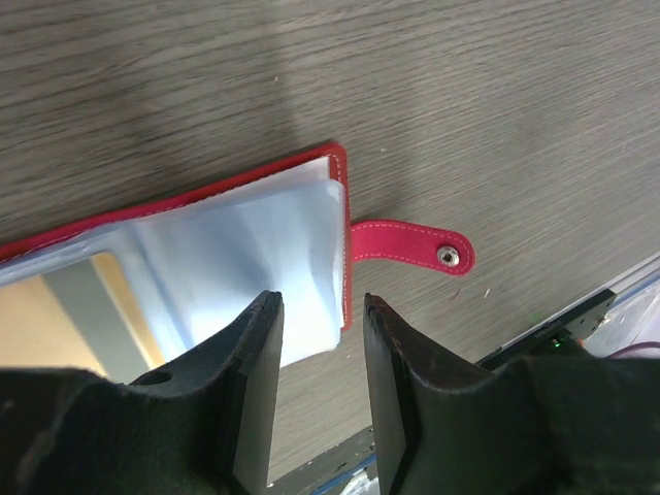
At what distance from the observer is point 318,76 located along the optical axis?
126mm

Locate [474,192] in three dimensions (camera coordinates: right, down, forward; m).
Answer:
(0.072, -0.029, 0.202)

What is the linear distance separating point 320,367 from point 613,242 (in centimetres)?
28.5

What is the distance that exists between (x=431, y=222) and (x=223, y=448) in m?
0.156

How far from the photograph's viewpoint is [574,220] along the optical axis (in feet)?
0.919

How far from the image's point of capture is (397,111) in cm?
15.0

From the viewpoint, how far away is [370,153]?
0.155 m

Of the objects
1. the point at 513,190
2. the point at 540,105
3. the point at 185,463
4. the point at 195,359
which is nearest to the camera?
the point at 185,463

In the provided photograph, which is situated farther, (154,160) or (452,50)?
(452,50)

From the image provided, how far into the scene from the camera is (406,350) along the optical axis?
0.287 feet

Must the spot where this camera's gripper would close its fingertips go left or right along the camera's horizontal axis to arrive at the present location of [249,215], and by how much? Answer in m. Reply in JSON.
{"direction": "left", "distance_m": 0.023}

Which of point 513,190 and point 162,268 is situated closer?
point 162,268

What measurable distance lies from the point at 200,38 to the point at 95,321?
0.299ft

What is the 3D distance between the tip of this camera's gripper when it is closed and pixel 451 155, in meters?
0.087

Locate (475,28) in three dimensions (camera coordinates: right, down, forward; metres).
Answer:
(0.052, -0.080, 0.145)

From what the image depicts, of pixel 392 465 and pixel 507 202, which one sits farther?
pixel 507 202

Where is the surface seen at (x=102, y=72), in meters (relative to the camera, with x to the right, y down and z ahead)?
(-0.056, -0.043, 0.098)

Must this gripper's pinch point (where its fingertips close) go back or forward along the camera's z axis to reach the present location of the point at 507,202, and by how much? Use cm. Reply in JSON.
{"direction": "forward", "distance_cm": 7.4}

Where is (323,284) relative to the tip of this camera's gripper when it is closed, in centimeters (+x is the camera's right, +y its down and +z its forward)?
(0.0, -0.5, 1.3)

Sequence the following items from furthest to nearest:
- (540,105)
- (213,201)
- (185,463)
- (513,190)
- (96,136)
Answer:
(513,190) → (540,105) → (213,201) → (96,136) → (185,463)

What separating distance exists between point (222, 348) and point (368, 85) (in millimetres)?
98

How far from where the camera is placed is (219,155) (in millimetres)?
125

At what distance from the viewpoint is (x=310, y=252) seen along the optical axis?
15.1 cm

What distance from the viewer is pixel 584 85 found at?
0.196m

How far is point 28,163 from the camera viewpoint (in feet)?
0.332

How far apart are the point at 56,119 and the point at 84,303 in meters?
0.055
